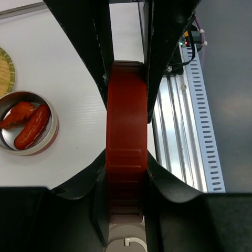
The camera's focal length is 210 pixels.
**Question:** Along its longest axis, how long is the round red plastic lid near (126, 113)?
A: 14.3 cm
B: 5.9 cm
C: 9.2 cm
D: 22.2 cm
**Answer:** C

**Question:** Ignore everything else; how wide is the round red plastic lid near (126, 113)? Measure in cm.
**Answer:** 2.0 cm

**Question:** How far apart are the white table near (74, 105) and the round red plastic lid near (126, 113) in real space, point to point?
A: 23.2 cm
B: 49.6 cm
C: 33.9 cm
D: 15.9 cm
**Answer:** C

